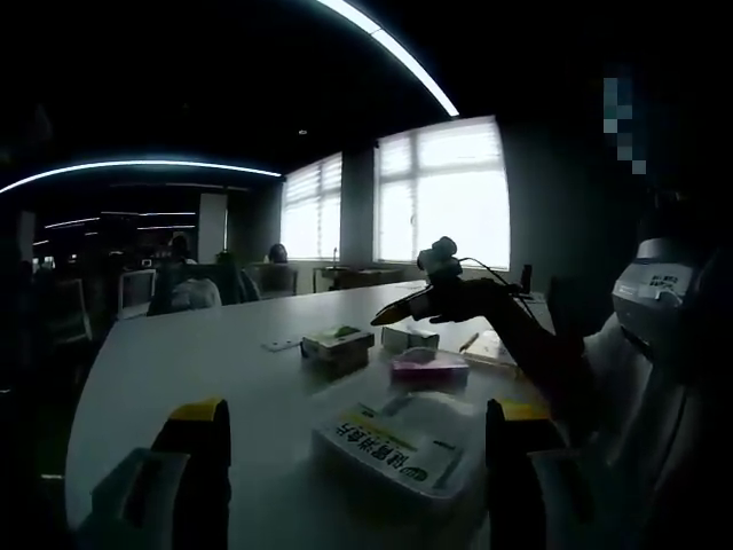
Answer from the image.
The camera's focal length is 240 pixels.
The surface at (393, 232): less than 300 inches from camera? Yes
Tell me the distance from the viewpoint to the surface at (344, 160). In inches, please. Approximately 140.2 inches
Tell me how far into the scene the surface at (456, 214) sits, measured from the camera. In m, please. Approximately 2.550 meters
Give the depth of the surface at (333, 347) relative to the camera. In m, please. Approximately 0.410 meters
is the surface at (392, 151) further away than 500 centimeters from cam No
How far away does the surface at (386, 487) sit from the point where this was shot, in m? Approximately 0.135 meters
